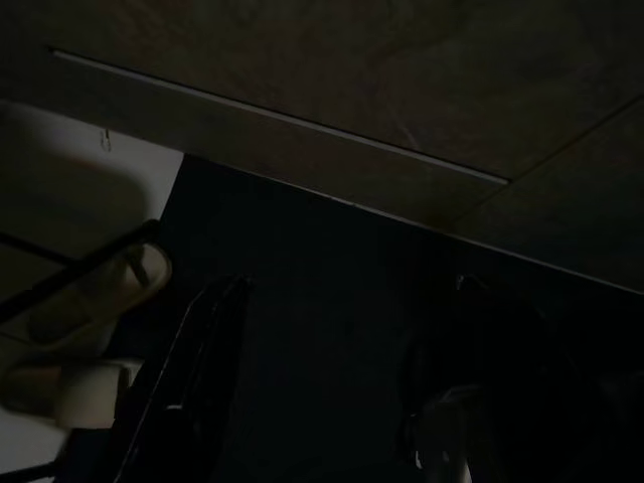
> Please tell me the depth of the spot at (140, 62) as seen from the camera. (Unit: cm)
45
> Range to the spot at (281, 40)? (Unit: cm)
33
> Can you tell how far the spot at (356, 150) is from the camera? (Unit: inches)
19
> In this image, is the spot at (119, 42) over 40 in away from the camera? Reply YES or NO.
NO.
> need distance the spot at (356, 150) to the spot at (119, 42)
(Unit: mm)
276
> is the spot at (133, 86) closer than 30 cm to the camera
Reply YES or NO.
NO.
